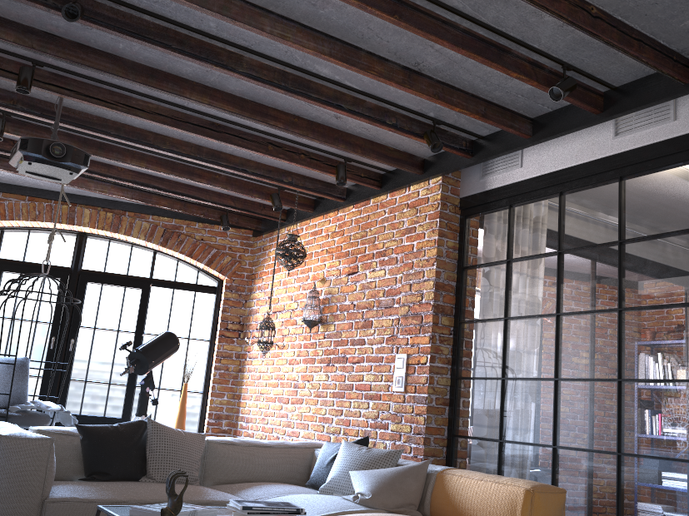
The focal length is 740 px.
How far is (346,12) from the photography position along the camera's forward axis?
346 centimetres

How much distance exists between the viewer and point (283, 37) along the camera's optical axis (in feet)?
11.6

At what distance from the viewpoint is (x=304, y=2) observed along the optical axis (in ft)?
11.2

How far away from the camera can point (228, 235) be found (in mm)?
7546

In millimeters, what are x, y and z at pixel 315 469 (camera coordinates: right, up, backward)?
(-188, -1374, -4825)

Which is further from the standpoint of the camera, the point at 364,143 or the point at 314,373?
the point at 314,373

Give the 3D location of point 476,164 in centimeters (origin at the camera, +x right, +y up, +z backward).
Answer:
(88, 62, -486)

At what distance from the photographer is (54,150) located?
4413 mm

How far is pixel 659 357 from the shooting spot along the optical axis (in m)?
3.71

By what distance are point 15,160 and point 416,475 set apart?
3031 mm

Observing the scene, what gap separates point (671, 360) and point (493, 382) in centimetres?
124

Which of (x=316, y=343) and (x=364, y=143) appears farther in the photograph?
(x=316, y=343)

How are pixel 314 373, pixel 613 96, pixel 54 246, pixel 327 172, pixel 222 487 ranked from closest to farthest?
pixel 613 96
pixel 222 487
pixel 327 172
pixel 314 373
pixel 54 246

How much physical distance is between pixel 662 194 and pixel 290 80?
211 centimetres

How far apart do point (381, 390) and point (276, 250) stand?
152cm

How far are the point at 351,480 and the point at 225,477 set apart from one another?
37.7 inches

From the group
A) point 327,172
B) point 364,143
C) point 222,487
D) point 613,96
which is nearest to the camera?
point 613,96

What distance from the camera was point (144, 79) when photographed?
4208mm

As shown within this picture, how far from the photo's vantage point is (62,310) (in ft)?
23.8

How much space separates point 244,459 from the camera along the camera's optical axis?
4947 millimetres

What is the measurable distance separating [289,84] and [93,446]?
236 cm

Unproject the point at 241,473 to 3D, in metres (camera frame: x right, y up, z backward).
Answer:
(-0.68, -1.42, -4.91)

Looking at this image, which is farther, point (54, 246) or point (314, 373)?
point (54, 246)
